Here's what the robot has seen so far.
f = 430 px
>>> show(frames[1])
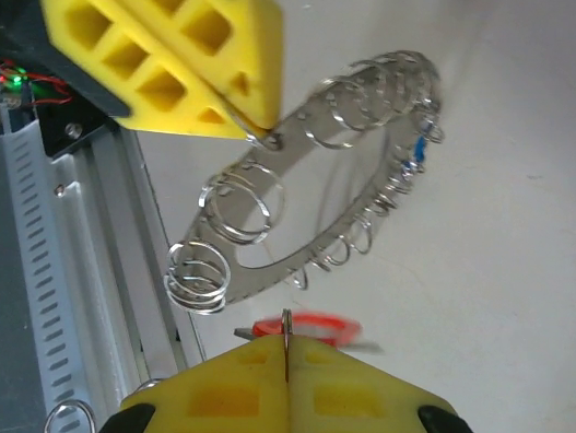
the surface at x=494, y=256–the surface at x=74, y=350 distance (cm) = 29.0
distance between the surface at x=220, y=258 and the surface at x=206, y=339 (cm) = 15.2
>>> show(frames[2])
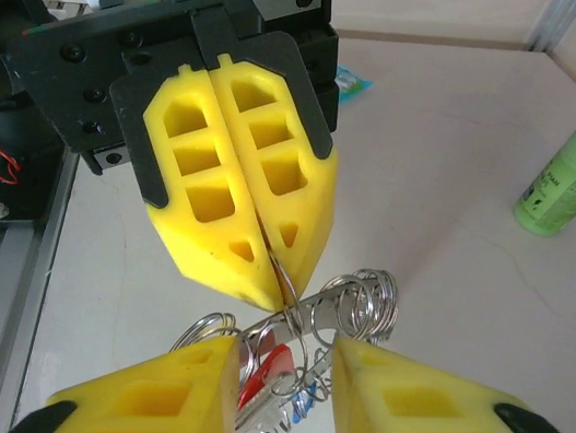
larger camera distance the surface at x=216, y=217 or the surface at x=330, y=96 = surface at x=330, y=96
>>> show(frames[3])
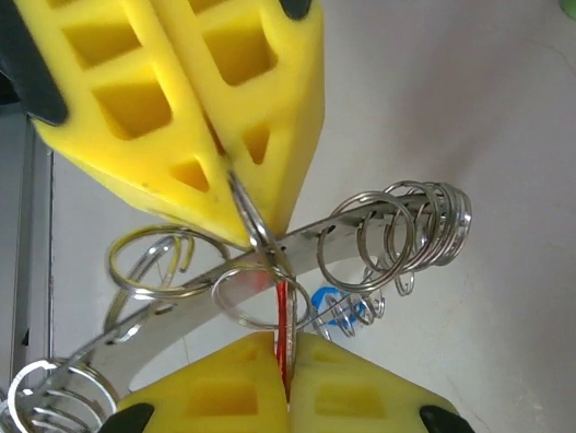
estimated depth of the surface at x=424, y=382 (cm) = 23.9
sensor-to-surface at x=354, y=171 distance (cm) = 30.0
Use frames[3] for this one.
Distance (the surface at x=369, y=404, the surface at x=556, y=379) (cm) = 22.4
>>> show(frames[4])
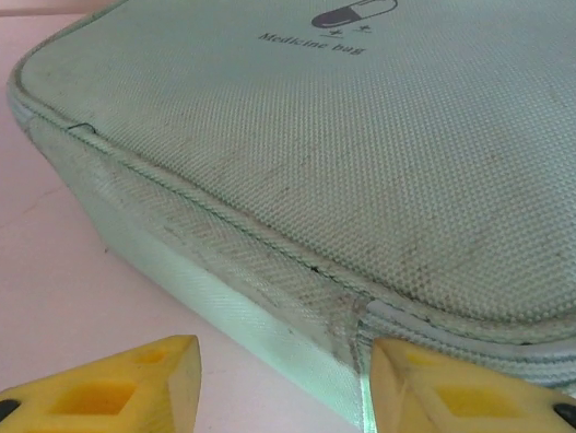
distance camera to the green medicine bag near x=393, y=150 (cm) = 12.0
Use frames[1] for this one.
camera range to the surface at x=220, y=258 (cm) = 14.9
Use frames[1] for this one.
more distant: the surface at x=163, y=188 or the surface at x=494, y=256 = surface at x=163, y=188
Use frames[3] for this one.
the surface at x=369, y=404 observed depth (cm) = 7.2
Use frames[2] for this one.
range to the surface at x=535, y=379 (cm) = 33.7
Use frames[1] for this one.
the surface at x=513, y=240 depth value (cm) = 23.7
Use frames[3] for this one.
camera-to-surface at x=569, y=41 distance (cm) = 35.9
